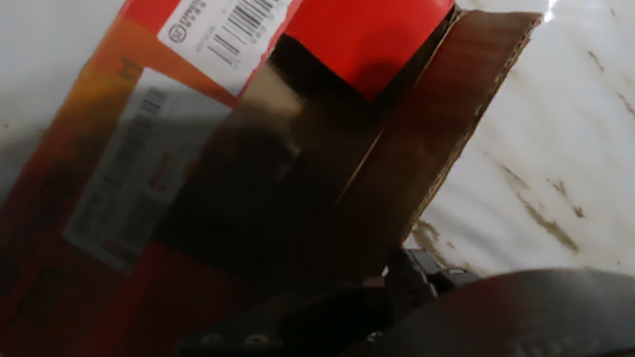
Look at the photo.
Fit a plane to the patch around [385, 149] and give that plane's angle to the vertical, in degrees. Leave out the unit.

3

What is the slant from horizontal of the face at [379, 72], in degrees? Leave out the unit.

25

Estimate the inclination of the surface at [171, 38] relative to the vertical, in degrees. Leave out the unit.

69

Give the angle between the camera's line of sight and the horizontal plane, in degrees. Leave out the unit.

69

